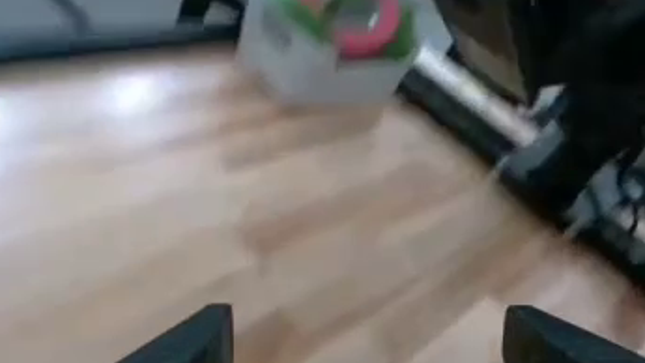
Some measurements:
From the viewpoint of this photo, the spot at pixel (x=423, y=266) is 562 millimetres away.
The spot at pixel (x=135, y=77) lies at a distance from the spot at pixel (x=268, y=345) of about 303 millimetres.
Along the camera's viewing axis, the spot at pixel (x=395, y=208) is 609 millimetres out.
distance from the spot at pixel (x=395, y=208) to the spot at pixel (x=341, y=141) is roughly 100 millimetres
